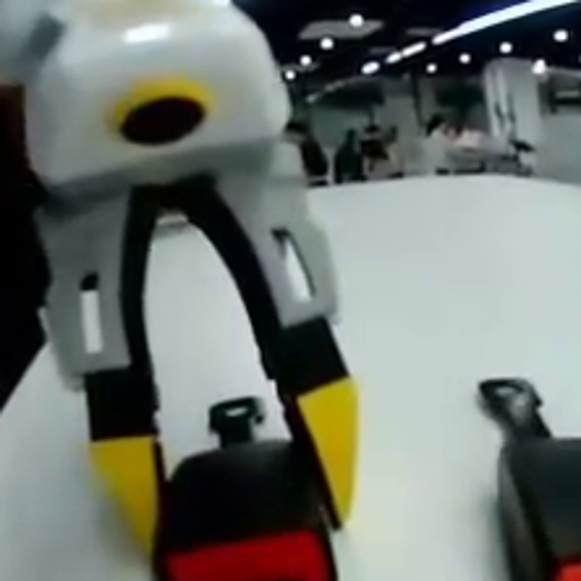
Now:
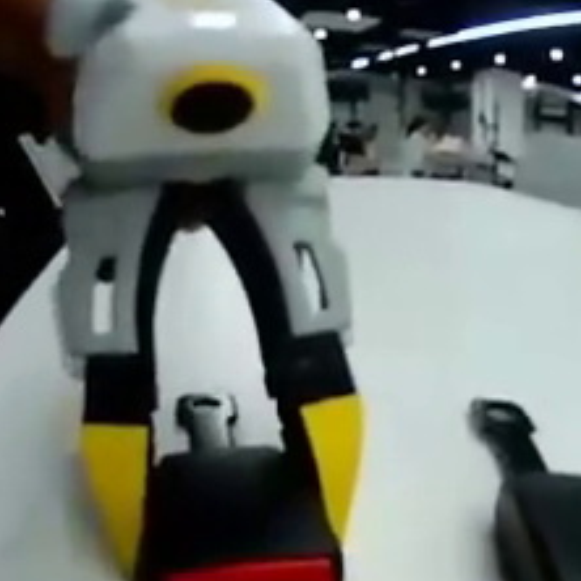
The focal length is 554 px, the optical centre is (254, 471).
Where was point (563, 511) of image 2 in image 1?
[555, 471]
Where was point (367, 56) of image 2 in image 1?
[376, 60]
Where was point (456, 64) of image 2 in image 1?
[465, 57]
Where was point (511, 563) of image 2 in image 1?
[508, 526]
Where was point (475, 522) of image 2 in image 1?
[481, 495]
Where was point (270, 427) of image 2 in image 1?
[285, 426]
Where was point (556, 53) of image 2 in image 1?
[560, 34]
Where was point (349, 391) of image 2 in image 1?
[341, 375]
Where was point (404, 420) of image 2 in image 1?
[413, 407]
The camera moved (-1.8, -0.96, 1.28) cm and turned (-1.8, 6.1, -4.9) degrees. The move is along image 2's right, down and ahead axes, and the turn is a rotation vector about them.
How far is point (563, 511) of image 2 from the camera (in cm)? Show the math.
Same point in image 1: (555, 471)
Lens distortion: too large to triangulate
Depth ≈ 14.8 cm
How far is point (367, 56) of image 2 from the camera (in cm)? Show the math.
Same point in image 1: (376, 60)
Lens distortion: too large to triangulate
Depth ≈ 464.4 cm
